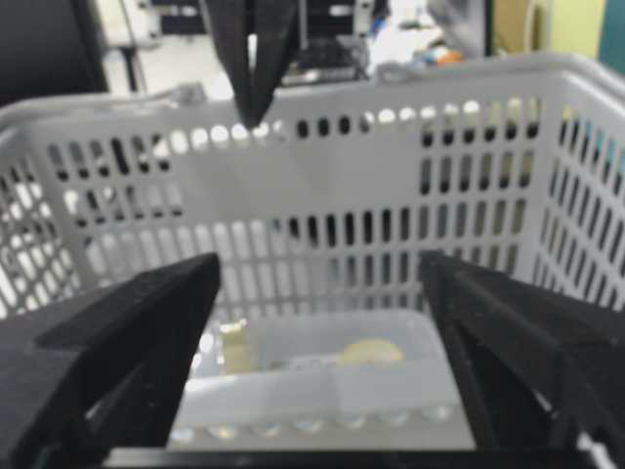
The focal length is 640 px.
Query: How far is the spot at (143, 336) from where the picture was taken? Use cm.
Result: 10.8 cm
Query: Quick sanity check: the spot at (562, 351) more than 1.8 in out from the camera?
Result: yes
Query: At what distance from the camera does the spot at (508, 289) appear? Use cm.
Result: 11.5 cm
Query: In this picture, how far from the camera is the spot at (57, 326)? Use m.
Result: 0.095 m
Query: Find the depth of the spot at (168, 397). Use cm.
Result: 12.4 cm
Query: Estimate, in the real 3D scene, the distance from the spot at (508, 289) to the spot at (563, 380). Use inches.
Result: 1.3 in
